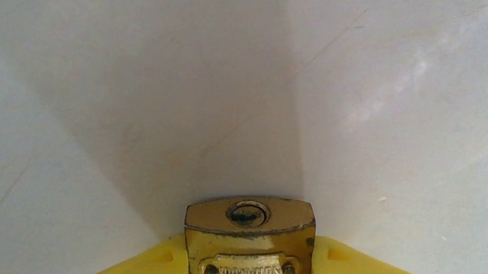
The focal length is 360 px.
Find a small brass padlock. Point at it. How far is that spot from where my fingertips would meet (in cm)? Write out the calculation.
Where the fingertips would meet: at (251, 259), depth ≈ 9.4 cm
Small brass padlock: at (250, 244), depth ≈ 7.7 cm
Ahead = object depth - fingertip depth = 7.7 - 9.4 = -1.7 cm
Right of the fingertips ≈ -0.1 cm
Down from the fingertips ≈ -0.9 cm
Total distance = √(ahead² + right² + down²) = √((-1.7)² + (-0.1)² + (-0.9)²) = 1.9 cm
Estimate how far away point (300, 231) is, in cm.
7.9
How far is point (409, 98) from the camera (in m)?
0.080
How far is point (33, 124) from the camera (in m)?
0.076
